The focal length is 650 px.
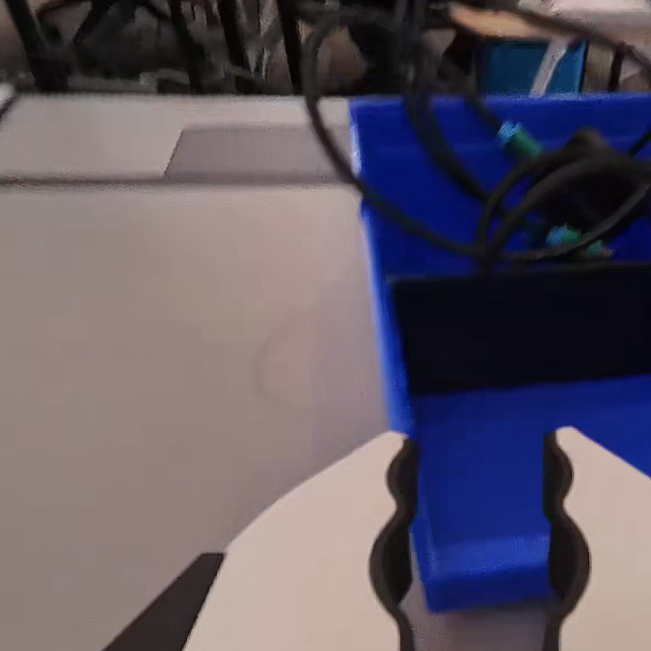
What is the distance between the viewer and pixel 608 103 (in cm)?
41.1

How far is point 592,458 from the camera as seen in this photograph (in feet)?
0.34

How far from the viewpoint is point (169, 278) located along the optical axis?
1.603 feet

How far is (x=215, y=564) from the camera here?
9.3 cm

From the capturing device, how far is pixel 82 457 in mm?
359

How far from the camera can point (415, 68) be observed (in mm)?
402

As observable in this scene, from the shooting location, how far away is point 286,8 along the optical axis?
1.84 metres

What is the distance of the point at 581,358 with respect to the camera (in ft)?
1.13
